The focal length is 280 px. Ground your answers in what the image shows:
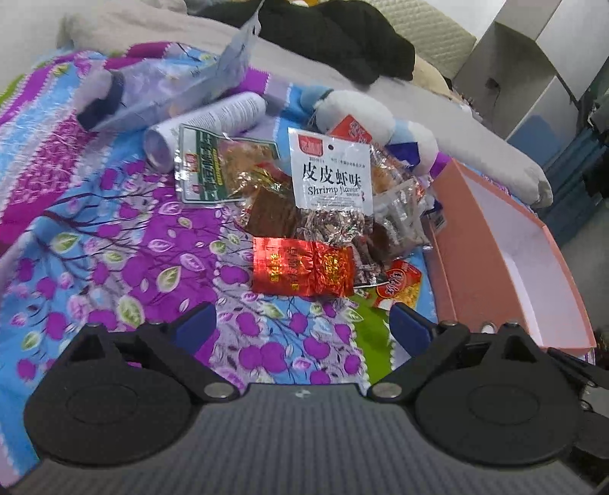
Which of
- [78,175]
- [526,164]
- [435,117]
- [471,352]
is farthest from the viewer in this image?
[526,164]

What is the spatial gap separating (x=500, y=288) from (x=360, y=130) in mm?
270

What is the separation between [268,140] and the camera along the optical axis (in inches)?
16.60

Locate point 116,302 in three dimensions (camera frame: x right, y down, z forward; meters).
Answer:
(-0.159, 0.053, 0.197)

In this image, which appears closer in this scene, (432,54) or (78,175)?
(78,175)

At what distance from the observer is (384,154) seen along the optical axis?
1.232 ft

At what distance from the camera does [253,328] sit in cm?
23.4

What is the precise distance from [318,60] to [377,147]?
41.7cm

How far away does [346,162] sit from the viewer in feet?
1.163

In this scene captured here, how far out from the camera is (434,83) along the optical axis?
103.0 cm

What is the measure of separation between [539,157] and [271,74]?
186.2 cm

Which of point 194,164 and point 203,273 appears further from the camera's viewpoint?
point 194,164

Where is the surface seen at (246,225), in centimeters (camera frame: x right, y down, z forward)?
(-6.3, -1.6, 30.7)

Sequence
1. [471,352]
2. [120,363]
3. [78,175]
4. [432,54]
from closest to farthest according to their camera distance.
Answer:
[120,363] → [471,352] → [78,175] → [432,54]

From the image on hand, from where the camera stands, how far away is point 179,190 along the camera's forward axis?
278 millimetres

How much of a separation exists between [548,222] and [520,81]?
4.003 ft

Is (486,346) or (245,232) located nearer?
(486,346)

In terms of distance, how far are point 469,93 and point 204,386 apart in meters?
2.465

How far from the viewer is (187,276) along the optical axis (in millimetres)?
234

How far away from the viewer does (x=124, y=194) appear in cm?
25.8

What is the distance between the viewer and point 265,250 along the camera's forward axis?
0.877 ft

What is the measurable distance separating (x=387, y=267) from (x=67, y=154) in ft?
1.405

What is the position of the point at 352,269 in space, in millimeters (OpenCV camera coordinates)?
(48, 31, 290)
